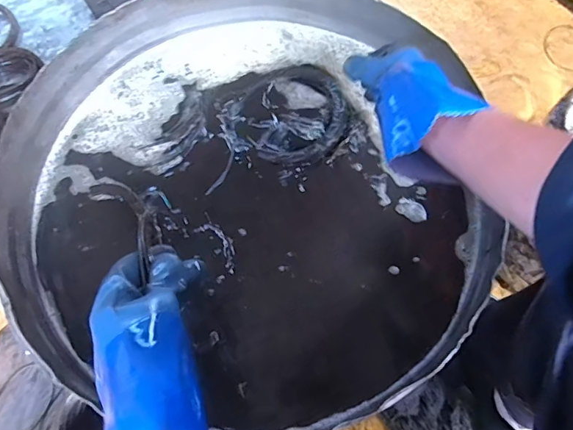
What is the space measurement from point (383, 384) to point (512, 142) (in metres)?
0.29

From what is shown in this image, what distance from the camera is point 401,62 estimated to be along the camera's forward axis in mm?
461

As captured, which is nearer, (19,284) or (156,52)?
(19,284)

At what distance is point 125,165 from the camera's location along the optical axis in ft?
1.88

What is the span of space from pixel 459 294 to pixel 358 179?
0.18 metres

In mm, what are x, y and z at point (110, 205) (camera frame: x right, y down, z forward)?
(-213, -12, 551)

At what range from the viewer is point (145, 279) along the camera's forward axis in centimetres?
40.0

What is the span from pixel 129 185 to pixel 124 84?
0.500 ft

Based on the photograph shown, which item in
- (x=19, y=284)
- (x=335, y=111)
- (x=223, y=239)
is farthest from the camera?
(x=335, y=111)

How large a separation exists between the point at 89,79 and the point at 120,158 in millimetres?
117

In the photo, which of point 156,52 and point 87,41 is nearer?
point 87,41

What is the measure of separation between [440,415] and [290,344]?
34.5 centimetres

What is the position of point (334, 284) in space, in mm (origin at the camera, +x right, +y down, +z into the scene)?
(56, 80, 531)

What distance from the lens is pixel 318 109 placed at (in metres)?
0.61

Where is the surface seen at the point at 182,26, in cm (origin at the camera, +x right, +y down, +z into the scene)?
(-14.5, -26.2, 62.9)

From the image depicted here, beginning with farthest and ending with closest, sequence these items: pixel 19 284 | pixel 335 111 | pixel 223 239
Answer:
1. pixel 335 111
2. pixel 223 239
3. pixel 19 284

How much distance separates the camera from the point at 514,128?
0.36 m

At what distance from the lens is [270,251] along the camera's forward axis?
1.764ft

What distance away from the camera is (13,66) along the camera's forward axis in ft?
2.95

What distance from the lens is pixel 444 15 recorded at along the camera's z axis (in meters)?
1.02

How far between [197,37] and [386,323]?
0.46 metres

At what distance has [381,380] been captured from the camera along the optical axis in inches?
19.62

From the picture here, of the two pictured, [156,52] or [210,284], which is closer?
[210,284]
